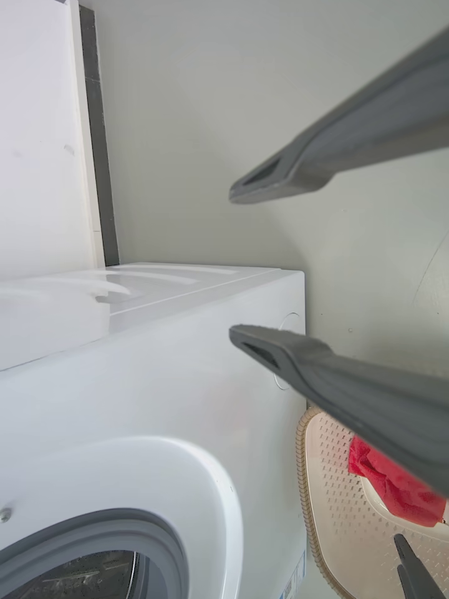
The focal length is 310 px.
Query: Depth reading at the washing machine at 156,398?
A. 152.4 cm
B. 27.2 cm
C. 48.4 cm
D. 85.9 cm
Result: B
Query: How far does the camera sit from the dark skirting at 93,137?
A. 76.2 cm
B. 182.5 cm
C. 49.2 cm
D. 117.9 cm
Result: A
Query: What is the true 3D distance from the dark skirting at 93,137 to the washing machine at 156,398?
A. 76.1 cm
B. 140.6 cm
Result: A
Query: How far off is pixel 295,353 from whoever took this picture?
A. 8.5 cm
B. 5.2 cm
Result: A
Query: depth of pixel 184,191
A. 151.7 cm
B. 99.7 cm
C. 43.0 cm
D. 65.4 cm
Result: D
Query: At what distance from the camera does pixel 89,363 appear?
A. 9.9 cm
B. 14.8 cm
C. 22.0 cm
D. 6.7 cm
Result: C
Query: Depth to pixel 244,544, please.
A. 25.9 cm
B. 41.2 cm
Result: B
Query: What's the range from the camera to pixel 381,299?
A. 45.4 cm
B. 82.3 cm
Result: A
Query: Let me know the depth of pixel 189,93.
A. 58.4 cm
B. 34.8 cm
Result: A
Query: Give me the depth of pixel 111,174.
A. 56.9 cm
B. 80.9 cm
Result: B
